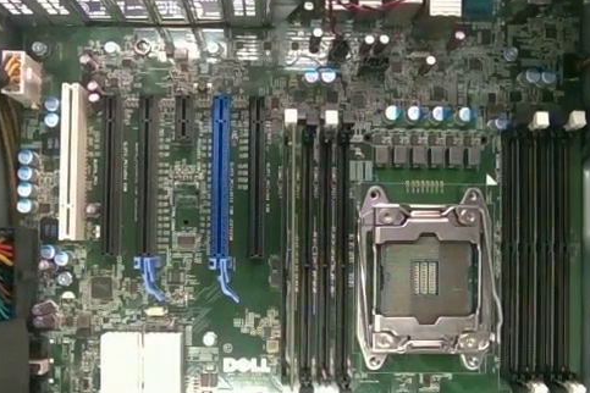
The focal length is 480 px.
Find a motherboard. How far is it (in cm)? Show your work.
Position in the image: (331, 214)
Edges: (41, 249), (579, 252)
Size in the image = √((579 - 41)² + (252 - 249)²) = 538 px
Physical size ≈ 30.5 cm
Depth = focal length · physical size / size in the image = 480 · 30.5 / 538 = 27.2 cm
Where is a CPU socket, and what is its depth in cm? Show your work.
Position in the image: (426, 282)
Edges: (428, 205), (428, 353)
Size in the image = 353 - 205 = 148 px
Physical size ≈ 8.3 cm
Depth = focal length · physical size / size in the image = 480 · 8.3 / 148 = 26.9 cm
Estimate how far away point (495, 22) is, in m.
0.276
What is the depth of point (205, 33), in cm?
27.6
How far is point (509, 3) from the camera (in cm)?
27.1
